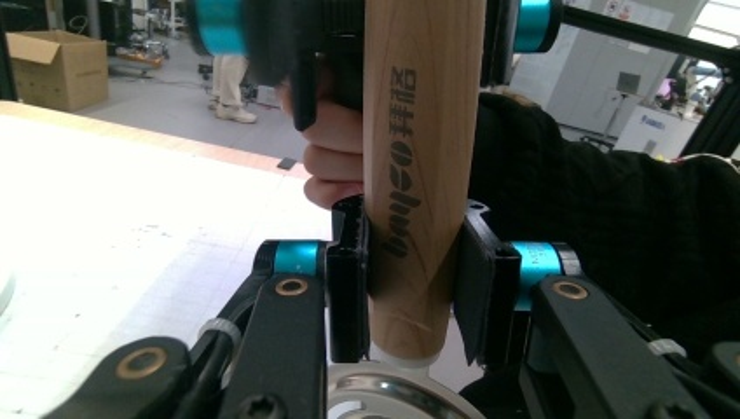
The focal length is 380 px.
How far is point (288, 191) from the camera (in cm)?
49.7
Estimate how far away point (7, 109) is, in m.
0.522
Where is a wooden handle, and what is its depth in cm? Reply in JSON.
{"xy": [423, 32], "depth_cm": 7.5}
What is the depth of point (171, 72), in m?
3.394
